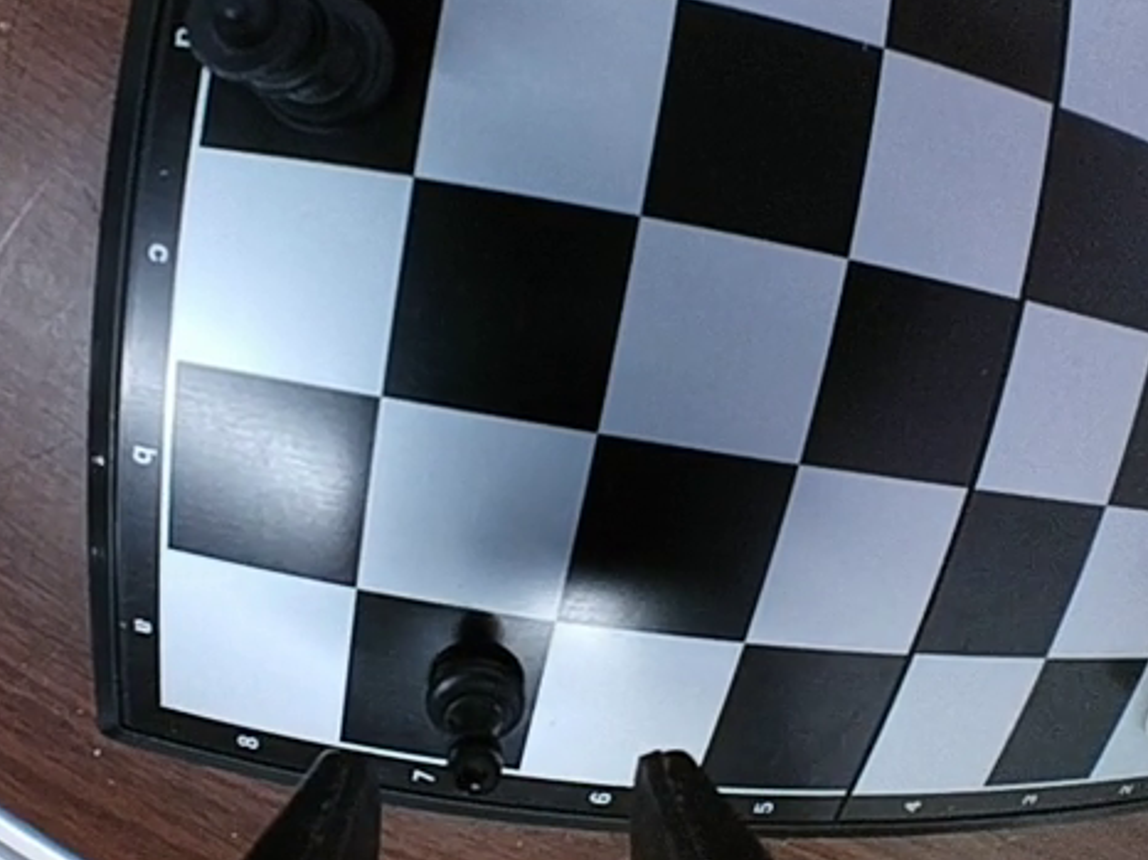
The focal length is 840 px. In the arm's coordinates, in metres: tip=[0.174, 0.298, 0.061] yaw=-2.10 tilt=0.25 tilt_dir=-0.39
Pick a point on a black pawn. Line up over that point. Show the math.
Black pawn: pixel (474, 676)
Where the gripper would land: (510, 662)
Gap right in the picture ~ -0.006 m
Gap up in the picture ~ -0.001 m
Picture right, in the arm's axes = (cos(yaw), sin(yaw)) = (cos(-2.10), sin(-2.10)) = (-0.505, -0.863)
Picture up, in the arm's axes = (-sin(yaw), cos(yaw)) = (0.863, -0.505)
Move = gap right * picture right + gap up * picture up = -0.006 * (-0.505, -0.863) + (-0.001) * (0.863, -0.505) = (0.002, 0.006) m
Target = tip + move = (0.174, 0.298) + (0.002, 0.006) = (0.176, 0.304) m
Length of the move = sqrt(0.002**2 + 0.006**2) = 0.006 m
Lined up before the move (within 0.02 m)? 0.006 < 0.02, so yes
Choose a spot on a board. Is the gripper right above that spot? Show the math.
Board: pixel (764, 319)
Where the gripper would land: (510, 662)
Gap right in the picture ~ 0.037 m
Gap up in the picture ~ 0.053 m
Picture right, in the arm's axes = (cos(yaw), sin(yaw)) = (cos(-2.10), sin(-2.10)) = (-0.505, -0.863)
Picture up, in the arm's axes = (-sin(yaw), cos(yaw)) = (0.863, -0.505)
Move = gap right * picture right + gap up * picture up = 0.037 * (-0.505, -0.863) + 0.053 * (0.863, -0.505) = (0.027, -0.059) m
Target = tip + move = (0.174, 0.298) + (0.027, -0.059) = (0.201, 0.239) m
Length of the move = sqrt(0.027**2 + (-0.059)**2) = 0.065 m
Lined up (within 0.02 m)? 0.065 >= 0.02, so no
